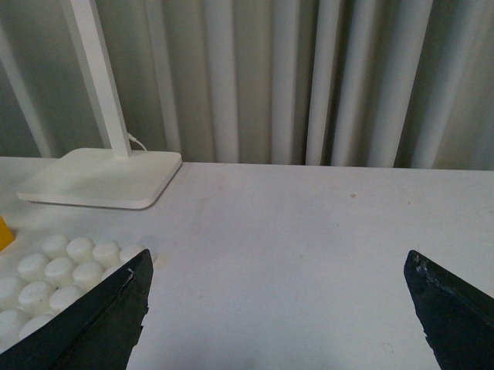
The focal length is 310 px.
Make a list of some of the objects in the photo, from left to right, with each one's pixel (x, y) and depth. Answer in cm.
1. orange plastic object: [6, 237]; 35.9 cm
2. white round bottle cap: [10, 287]; 27.4 cm
3. white round bottle cap: [32, 267]; 29.2 cm
4. white round bottle cap: [34, 297]; 26.0 cm
5. white round bottle cap: [54, 247]; 31.6 cm
6. white round bottle cap: [59, 272]; 28.6 cm
7. white round bottle cap: [63, 297]; 26.0 cm
8. white round bottle cap: [80, 249]; 31.1 cm
9. white round bottle cap: [88, 274]; 28.2 cm
10. white round bottle cap: [107, 253]; 30.7 cm
11. white lamp: [118, 176]; 46.9 cm

